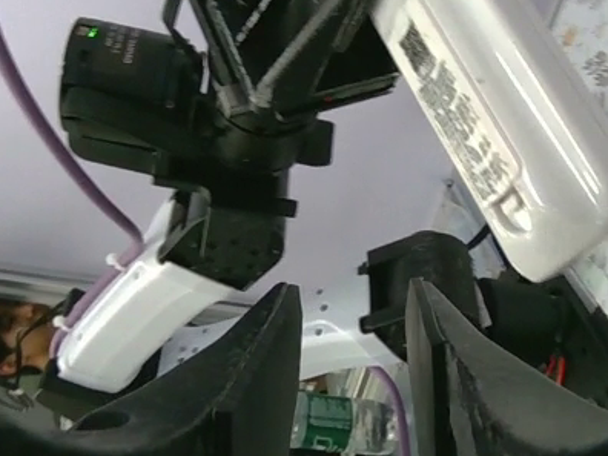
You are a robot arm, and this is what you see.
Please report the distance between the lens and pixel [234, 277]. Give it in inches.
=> Approximately 15.7 inches.
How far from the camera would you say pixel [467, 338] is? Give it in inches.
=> Looks like 4.1 inches.
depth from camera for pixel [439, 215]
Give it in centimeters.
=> 79.4 centimeters from the camera.
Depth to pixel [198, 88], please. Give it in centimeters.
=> Close to 32.6 centimeters.
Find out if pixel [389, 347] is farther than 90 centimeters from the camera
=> no
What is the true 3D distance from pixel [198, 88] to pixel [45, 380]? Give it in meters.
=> About 0.287 meters, straight-line.
